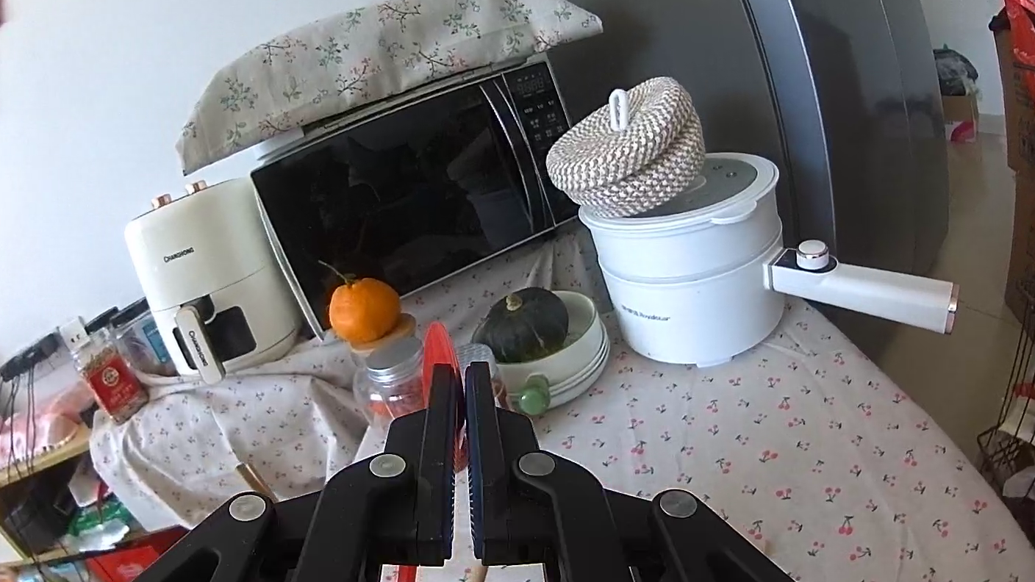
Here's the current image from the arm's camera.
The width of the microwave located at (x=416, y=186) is 256 millimeters.
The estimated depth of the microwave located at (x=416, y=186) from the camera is 596 millimeters.
